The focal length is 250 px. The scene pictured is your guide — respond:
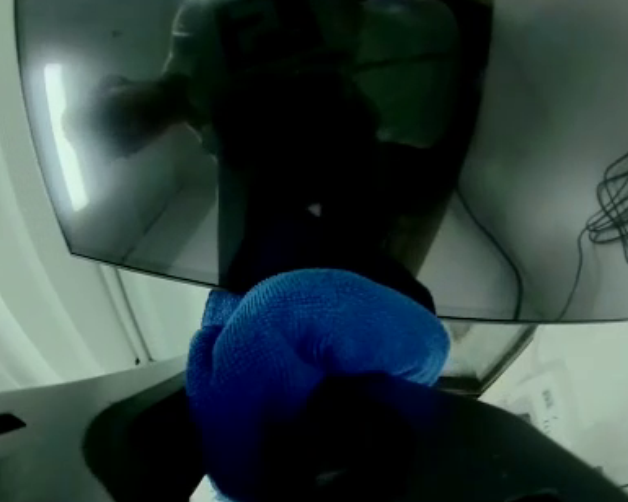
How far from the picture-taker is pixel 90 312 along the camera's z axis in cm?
66.1

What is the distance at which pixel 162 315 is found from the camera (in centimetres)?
79.9

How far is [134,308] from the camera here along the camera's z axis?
2.645ft

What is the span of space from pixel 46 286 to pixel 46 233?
0.563 ft

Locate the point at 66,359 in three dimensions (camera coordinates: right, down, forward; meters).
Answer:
(-0.991, 0.491, 0.666)

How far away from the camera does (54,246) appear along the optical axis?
47.7 centimetres

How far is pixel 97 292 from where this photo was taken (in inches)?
26.97

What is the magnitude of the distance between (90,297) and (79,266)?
5.51 inches

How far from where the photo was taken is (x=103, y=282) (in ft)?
2.302

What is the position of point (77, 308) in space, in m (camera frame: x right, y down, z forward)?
(-0.789, 0.222, 0.597)

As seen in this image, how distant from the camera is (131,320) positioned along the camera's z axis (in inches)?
32.96

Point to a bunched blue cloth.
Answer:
[310, 361]

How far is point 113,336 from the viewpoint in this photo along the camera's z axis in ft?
2.636
